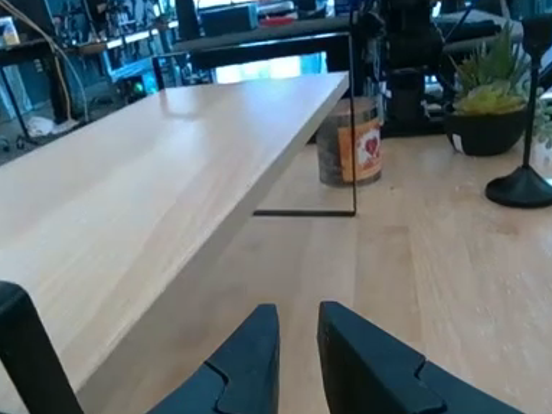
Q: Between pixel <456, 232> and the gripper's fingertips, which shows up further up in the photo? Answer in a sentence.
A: Pixel <456, 232> is further up in the photo.
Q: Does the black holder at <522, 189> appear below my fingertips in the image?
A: No.
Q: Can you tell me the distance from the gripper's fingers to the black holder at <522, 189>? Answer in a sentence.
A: Distance is 443 millimeters.
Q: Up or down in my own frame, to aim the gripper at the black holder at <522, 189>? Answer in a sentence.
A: It's down in the gripper's frame.
